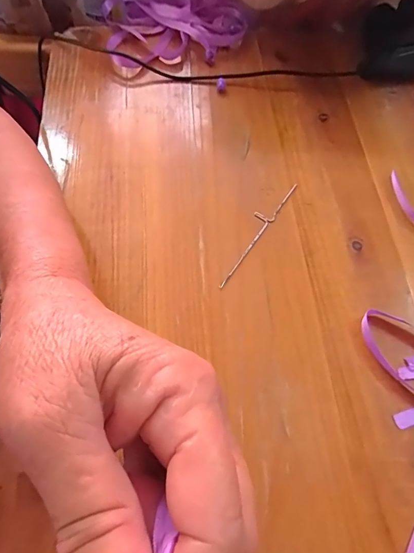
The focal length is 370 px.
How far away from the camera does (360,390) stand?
25.3 cm

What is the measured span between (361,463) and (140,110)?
349 millimetres

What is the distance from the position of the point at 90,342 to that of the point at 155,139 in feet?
0.930

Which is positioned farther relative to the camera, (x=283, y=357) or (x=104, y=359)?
(x=283, y=357)

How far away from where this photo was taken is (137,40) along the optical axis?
0.411 meters

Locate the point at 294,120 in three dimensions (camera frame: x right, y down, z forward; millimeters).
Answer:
(87, -153, 378)

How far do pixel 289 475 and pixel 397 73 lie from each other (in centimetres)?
41.5

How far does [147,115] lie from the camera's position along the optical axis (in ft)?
1.200

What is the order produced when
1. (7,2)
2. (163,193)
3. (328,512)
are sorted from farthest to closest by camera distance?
(7,2) → (163,193) → (328,512)

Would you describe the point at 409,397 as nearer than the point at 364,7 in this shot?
Yes

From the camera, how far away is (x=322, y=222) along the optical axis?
32.0 cm

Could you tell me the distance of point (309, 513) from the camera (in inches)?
8.52

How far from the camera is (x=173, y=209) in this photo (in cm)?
31.9

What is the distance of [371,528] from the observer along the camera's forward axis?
215mm

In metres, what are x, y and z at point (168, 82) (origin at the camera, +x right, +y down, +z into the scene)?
(-0.038, -0.194, 0.387)

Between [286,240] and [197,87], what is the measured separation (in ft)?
0.625

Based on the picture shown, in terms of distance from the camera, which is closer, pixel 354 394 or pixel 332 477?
pixel 332 477

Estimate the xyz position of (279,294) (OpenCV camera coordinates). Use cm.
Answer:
(5.6, 1.4, 28.3)

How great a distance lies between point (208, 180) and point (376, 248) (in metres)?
0.156

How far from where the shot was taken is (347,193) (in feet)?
1.105

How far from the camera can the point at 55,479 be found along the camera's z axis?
0.310 feet

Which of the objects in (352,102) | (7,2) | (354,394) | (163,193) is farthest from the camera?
(7,2)
